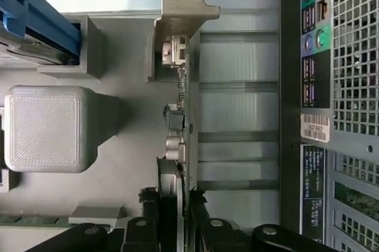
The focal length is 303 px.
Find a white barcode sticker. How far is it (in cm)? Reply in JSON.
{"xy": [315, 126], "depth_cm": 19.8}
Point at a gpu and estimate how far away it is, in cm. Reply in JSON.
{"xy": [178, 147], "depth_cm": 14.8}
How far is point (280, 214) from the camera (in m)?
0.226
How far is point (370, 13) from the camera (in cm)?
14.6
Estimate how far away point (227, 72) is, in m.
0.235
